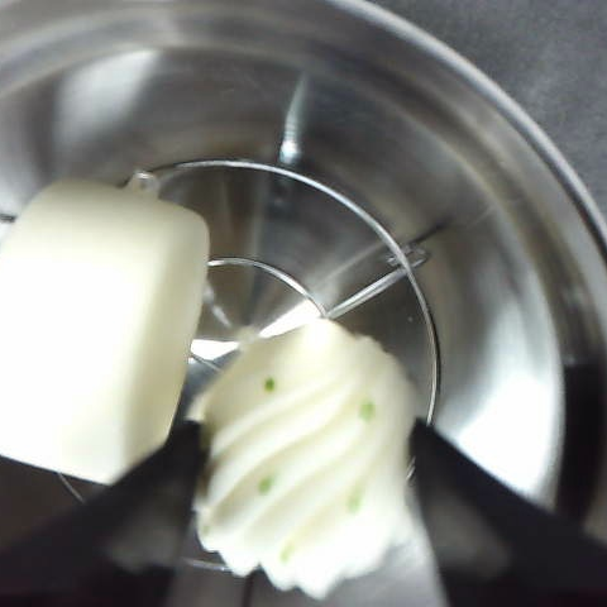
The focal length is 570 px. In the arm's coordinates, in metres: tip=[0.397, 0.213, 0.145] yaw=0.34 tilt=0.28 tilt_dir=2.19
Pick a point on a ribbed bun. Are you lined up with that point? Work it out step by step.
Ribbed bun: at (307, 473)
Going straight down, the gripper lands at: (309, 438)
Offset right in the image ~ 0.000 m
Offset up in the image ~ -0.002 m
Image right, in the arm's axes = (cos(yaw), sin(yaw)) = (cos(0.34), sin(0.34)) = (0.943, 0.333)
Image up, in the arm's axes = (-sin(yaw), cos(yaw)) = (-0.333, 0.943)
Move = offset right * image right + offset up * image up = 0.000 * (0.943, 0.333) + (-0.002) * (-0.333, 0.943) = (0.001, -0.002) m
Target = tip + move = (0.397, 0.213) + (0.001, -0.002) = (0.398, 0.211) m
Length of the move = sqrt(0.001**2 + (-0.002)**2) = 0.002 m
Lined up (within 0.02 m)? 0.002 < 0.02, so yes
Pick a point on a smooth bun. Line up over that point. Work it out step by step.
Smooth bun: at (79, 329)
Going straight down, the gripper lands at: (309, 438)
Offset right in the image ~ -0.041 m
Offset up in the image ~ 0.025 m
Image right, in the arm's axes = (cos(yaw), sin(yaw)) = (cos(0.34), sin(0.34)) = (0.943, 0.333)
Image up, in the arm's axes = (-sin(yaw), cos(yaw)) = (-0.333, 0.943)
Move = offset right * image right + offset up * image up = -0.041 * (0.943, 0.333) + 0.025 * (-0.333, 0.943) = (-0.047, 0.010) m
Target = tip + move = (0.397, 0.213) + (-0.047, 0.010) = (0.350, 0.223) m
Length of the move = sqrt((-0.047)**2 + 0.010**2) = 0.048 m
Lined up to begin with (within 0.02 m)? 0.048 >= 0.02, so no
